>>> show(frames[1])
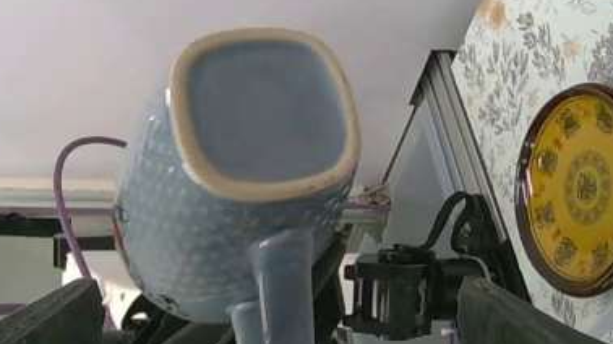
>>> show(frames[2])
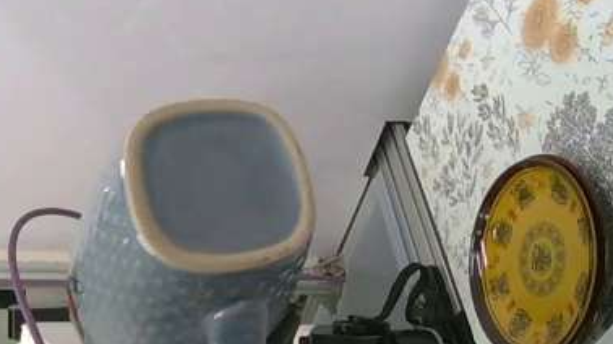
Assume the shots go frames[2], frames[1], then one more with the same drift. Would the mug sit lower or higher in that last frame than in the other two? Higher.
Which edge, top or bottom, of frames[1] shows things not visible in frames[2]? Bottom.
